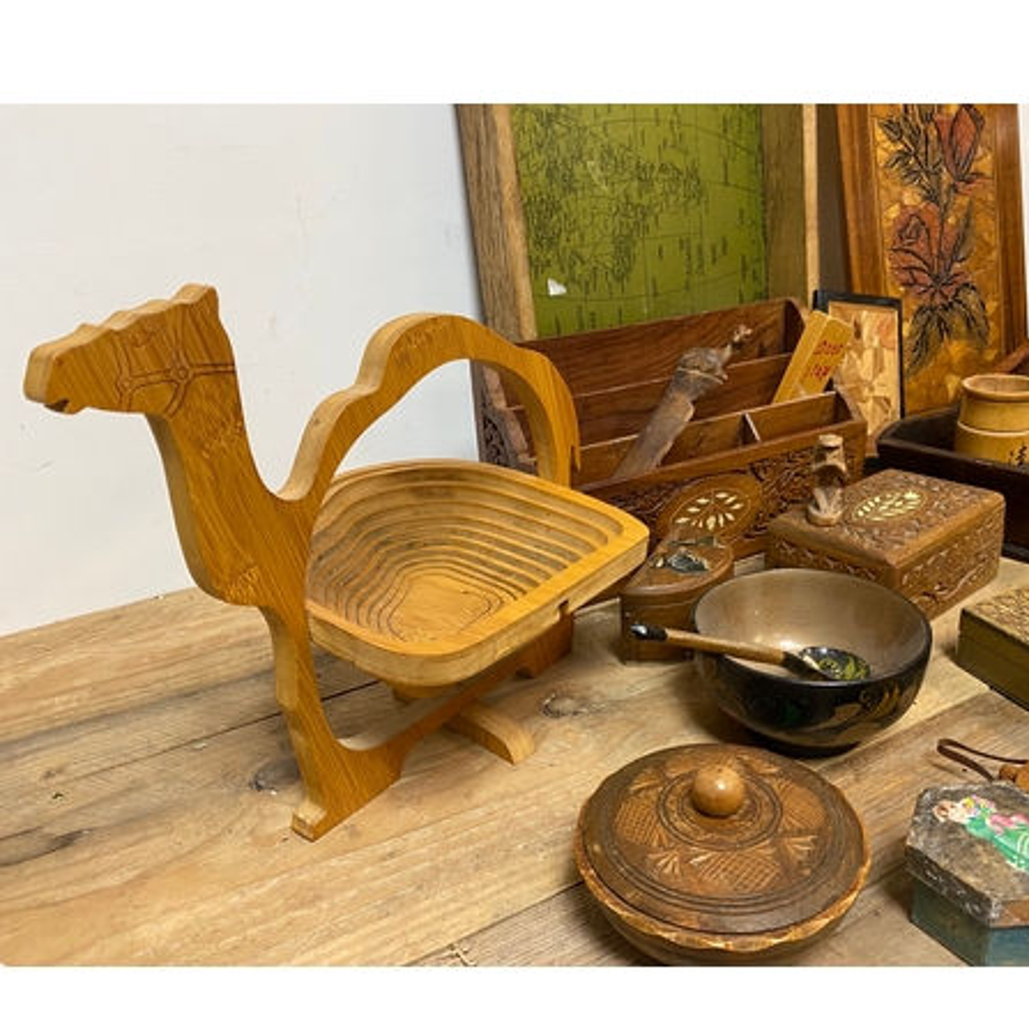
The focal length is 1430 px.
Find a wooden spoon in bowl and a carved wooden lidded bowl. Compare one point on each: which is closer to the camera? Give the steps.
Wooden spoon in bowl: pixel (765, 652), depth ≈ 83.8 cm
Carved wooden lidded bowl: pixel (721, 855), depth ≈ 73.0 cm
Comparison: 73.0 < 83.8
Closer: carved wooden lidded bowl
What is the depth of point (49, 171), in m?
0.980
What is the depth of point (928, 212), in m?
1.236
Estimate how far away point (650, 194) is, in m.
1.179
